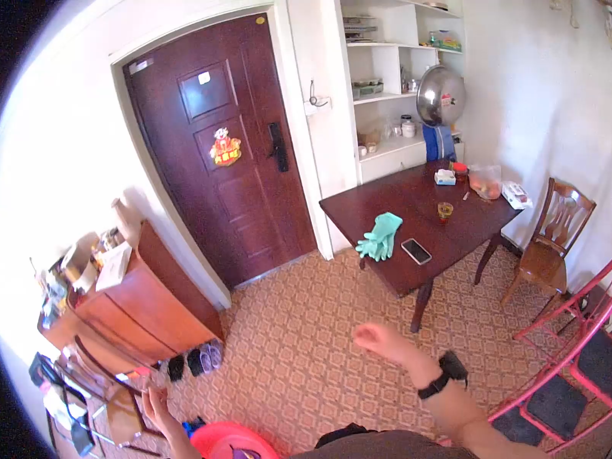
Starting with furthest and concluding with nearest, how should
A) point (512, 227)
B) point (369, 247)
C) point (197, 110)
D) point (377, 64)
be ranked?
point (512, 227) → point (377, 64) → point (197, 110) → point (369, 247)

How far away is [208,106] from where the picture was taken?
1.289 meters

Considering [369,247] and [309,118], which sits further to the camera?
[309,118]

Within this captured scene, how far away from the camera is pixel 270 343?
1675mm

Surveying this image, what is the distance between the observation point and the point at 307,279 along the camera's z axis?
82.62 inches

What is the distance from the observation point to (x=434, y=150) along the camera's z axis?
1.785m

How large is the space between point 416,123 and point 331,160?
0.995 m

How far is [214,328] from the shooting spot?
1776 mm

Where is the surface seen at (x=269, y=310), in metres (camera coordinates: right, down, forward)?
(-0.328, 0.678, 1.912)

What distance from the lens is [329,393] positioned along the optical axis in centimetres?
129.2

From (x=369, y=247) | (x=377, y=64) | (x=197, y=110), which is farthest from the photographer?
(x=377, y=64)

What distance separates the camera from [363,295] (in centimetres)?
189.0

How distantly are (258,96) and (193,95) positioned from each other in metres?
0.445

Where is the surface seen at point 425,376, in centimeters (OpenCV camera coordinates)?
(21.7, 28.3, 34.4)

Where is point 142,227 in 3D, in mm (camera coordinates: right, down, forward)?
(-1001, -17, 1183)

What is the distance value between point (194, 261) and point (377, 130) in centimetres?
184.1

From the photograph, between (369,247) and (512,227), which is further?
(512,227)

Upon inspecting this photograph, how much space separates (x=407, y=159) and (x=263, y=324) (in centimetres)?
179.6

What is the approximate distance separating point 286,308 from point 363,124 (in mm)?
1729

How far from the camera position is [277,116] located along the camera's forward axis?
149.8 centimetres

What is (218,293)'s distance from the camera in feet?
6.493

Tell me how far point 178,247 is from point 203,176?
0.543 m

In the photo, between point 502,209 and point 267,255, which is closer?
point 502,209
